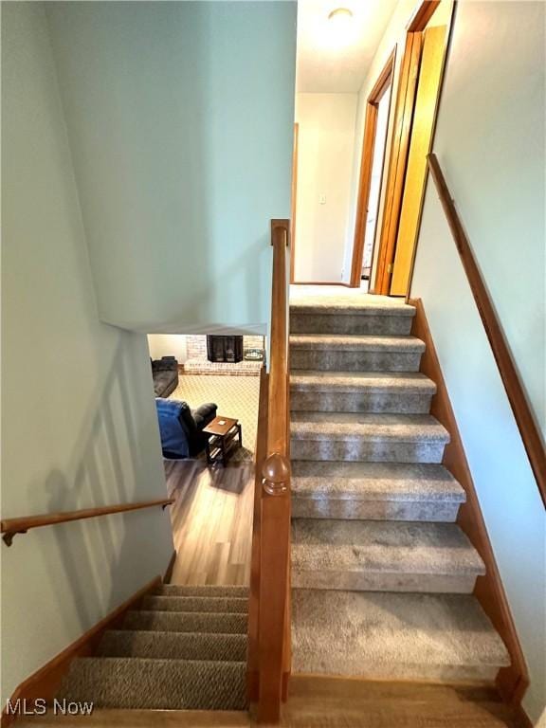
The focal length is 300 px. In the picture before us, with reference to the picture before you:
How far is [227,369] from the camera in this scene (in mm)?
7039

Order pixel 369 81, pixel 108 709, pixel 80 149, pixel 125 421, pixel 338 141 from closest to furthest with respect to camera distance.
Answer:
pixel 108 709 → pixel 80 149 → pixel 125 421 → pixel 369 81 → pixel 338 141

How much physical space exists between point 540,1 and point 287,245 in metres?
1.24

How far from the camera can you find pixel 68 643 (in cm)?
134

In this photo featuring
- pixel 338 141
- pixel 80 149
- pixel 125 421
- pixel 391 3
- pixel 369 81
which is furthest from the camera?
pixel 338 141

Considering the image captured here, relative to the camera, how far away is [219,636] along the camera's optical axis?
1613mm

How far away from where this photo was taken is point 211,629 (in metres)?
1.78

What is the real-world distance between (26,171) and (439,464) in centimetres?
232

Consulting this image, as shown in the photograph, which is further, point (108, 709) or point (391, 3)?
point (391, 3)

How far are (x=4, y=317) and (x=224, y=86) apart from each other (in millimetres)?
1334

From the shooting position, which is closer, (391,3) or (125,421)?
(125,421)

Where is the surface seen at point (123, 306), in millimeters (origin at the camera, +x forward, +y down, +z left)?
(1669, -316, 822)

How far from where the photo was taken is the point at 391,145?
255 cm

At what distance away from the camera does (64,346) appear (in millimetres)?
1358

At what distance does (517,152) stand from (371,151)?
2.66 m

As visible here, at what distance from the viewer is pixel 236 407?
5.76m

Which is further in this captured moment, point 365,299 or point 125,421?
point 365,299

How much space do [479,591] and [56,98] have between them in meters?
2.86

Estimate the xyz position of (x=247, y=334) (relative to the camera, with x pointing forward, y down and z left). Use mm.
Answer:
(2031, -200, 168)

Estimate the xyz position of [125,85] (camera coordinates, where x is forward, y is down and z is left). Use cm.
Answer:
(135, -124, 66)

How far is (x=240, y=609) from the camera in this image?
2082 millimetres

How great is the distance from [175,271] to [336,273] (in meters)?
3.10

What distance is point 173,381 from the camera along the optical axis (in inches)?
246
